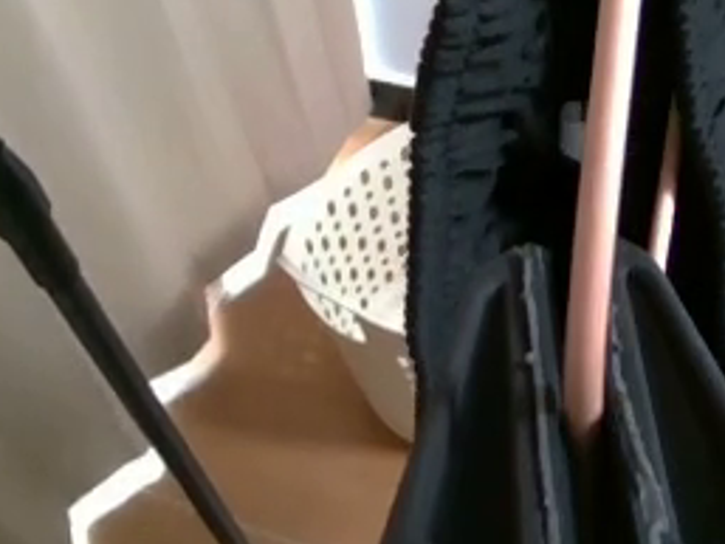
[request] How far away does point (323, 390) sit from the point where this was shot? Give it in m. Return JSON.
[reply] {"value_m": 1.43}
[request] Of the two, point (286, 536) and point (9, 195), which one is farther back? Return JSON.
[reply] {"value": "point (286, 536)"}
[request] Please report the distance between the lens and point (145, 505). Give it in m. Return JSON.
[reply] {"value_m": 1.36}
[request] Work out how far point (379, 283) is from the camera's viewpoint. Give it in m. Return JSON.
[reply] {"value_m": 1.36}
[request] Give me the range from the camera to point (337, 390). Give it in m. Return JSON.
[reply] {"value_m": 1.42}
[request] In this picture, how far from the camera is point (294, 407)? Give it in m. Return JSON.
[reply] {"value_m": 1.42}
